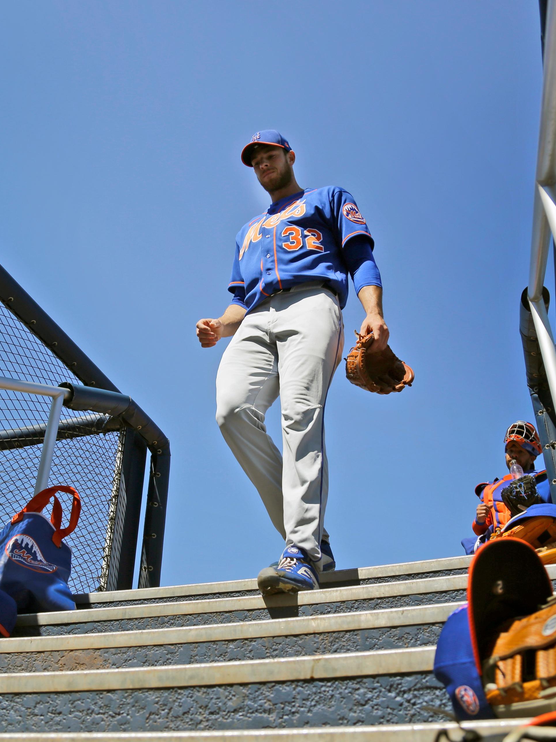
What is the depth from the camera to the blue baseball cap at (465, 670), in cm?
112.7
